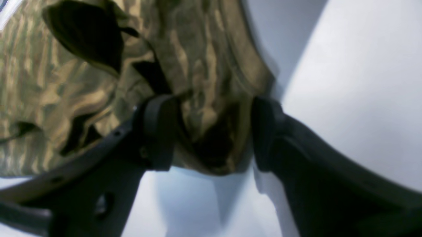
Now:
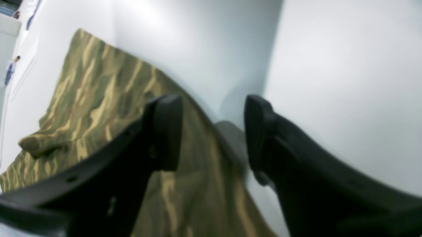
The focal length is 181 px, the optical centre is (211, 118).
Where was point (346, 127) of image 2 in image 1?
[385, 73]
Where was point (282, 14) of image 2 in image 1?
out of view
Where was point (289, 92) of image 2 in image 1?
[339, 40]
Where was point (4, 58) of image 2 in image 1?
out of view
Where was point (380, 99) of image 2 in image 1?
[416, 54]
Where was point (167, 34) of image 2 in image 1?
out of view
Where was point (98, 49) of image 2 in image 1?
out of view
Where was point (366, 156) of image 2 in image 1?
[396, 97]
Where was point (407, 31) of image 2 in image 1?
out of view
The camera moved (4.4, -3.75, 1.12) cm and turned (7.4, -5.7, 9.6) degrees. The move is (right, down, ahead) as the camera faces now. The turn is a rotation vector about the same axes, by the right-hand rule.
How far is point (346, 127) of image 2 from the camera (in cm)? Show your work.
Same point in image 1: (385, 73)
Lens distortion: small
Without the rotation = (385, 73) rotated by (-7.4, 5.7, -9.6) degrees = (407, 62)
Parallax in y = 62 - 127 = -65 px
Pixels from centre = 62 - 118 = -56 px
Depth = (focal length * move down - pixels from centre * move ahead) / parallax = (181 * (-3.75) - (-56) * 1.12) / (-65) = (-678.75 - (-62.72)) / (-65) = -616.03 / (-65) = 9.5 cm
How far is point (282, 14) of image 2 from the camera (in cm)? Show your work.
Same point in image 1: out of view, so can't triangulate
Depth ~ 12.2 cm
